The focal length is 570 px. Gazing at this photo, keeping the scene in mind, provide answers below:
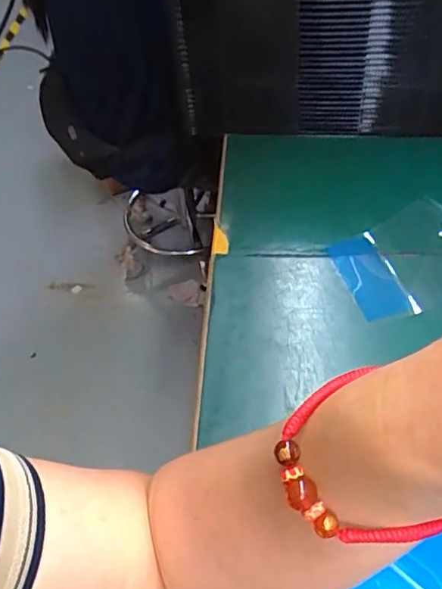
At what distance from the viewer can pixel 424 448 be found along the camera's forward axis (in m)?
0.128

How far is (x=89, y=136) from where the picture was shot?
1.055 metres

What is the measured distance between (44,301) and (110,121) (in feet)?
2.026

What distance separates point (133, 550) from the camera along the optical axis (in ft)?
0.829

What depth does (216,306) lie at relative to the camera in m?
0.472

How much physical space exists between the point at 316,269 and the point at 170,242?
41.19 inches

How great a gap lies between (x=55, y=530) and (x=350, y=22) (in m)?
0.498

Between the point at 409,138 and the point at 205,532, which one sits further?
the point at 409,138

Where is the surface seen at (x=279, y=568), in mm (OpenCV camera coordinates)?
(22, 103, 207)

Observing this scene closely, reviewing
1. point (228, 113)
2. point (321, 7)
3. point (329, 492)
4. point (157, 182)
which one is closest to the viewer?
point (329, 492)

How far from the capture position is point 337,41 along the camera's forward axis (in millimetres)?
554

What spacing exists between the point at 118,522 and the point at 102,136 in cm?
91.3

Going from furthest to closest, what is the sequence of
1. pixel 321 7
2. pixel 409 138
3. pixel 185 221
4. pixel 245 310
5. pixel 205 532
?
pixel 185 221
pixel 409 138
pixel 321 7
pixel 245 310
pixel 205 532

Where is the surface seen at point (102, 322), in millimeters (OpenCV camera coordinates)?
(-313, 76, 1507)

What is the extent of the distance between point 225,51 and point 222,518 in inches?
19.30

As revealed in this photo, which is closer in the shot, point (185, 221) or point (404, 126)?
point (404, 126)

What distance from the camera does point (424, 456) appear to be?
5.06 inches

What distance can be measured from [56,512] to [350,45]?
497 millimetres

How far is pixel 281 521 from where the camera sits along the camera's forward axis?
0.655ft

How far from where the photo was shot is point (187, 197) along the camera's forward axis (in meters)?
1.455

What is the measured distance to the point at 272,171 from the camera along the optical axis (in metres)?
0.595

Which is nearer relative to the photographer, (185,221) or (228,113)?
(228,113)

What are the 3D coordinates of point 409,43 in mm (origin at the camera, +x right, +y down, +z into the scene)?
(180, -238, 549)
